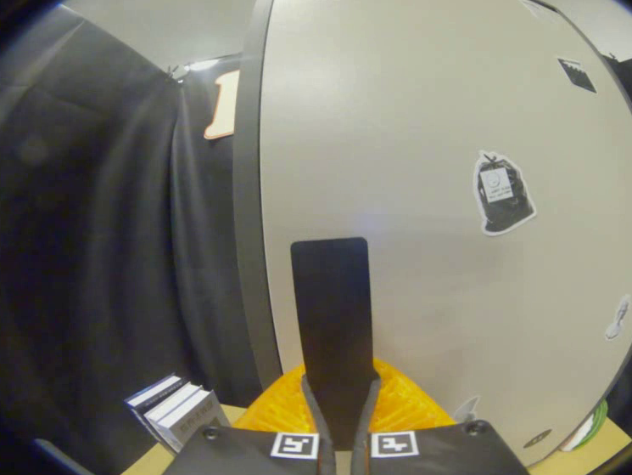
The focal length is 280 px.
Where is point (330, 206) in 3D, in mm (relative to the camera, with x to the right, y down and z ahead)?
(7, -19, 146)

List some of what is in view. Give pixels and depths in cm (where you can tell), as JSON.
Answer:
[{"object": "dark flat handle", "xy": [333, 311]}, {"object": "pale door", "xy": [442, 141], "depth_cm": 13.8}]

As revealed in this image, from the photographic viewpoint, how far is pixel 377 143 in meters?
0.14

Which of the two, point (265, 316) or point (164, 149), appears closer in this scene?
point (265, 316)

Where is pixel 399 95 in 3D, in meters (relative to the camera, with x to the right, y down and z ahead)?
(0.047, -0.098, 0.140)

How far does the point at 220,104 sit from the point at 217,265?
622mm

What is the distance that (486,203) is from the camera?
0.445 ft

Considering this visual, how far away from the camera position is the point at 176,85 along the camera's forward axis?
879mm

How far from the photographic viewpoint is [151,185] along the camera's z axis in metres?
0.82

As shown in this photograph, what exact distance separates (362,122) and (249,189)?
0.251 feet

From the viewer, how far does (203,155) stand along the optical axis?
83.8 centimetres

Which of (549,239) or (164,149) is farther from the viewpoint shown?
(164,149)

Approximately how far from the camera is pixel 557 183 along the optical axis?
128 millimetres

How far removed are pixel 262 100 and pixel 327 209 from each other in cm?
8.9

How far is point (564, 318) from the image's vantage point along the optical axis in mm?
129

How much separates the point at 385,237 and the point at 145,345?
0.94 m

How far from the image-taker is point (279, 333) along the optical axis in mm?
149
